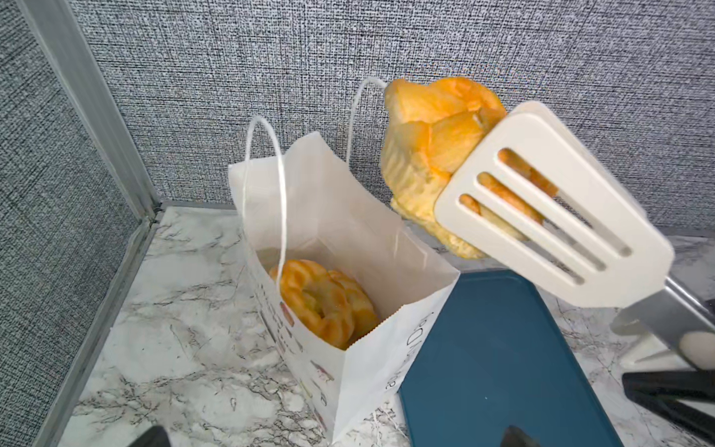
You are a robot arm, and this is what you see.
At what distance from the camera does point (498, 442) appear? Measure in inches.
16.6

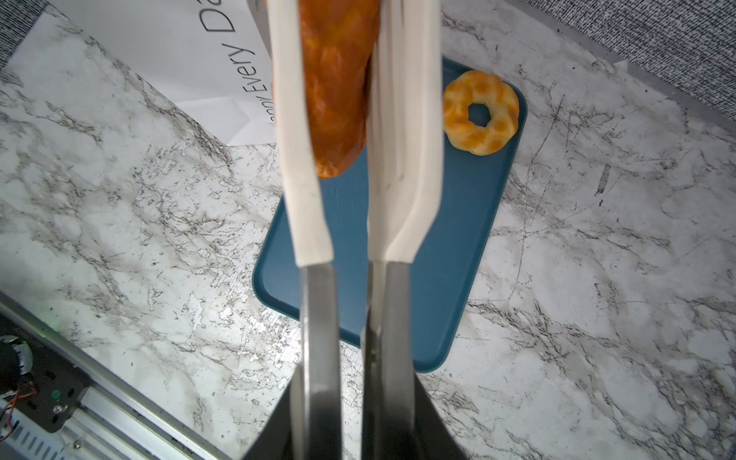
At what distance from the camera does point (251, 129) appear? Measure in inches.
12.6

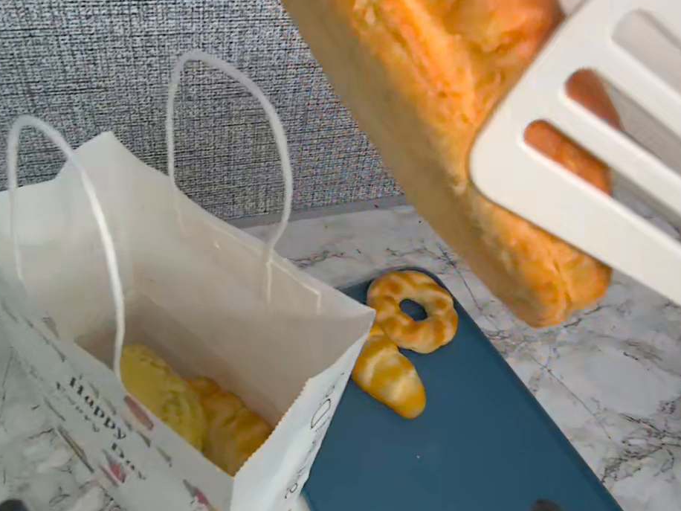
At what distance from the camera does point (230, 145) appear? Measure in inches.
24.0

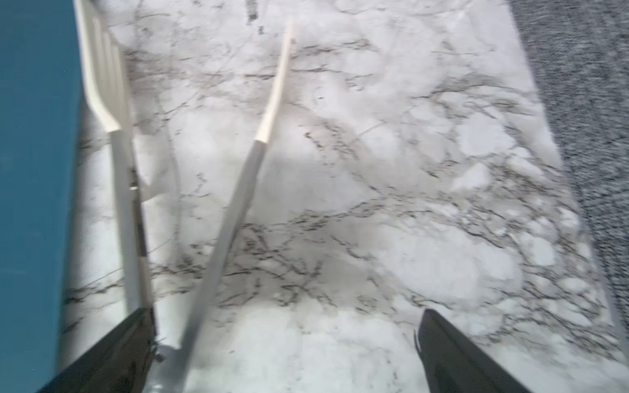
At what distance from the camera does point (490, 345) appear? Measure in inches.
8.3

